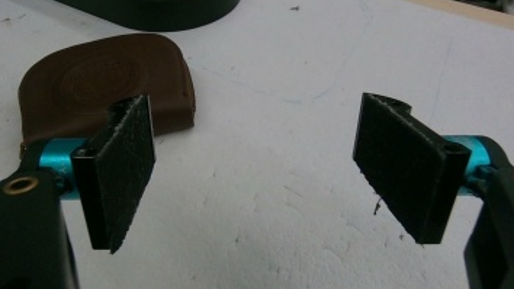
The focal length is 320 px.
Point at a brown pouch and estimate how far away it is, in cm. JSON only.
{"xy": [103, 70], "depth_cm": 20.5}
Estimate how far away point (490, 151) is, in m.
0.080
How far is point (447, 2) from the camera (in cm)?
32.2
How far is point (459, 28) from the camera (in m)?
0.289
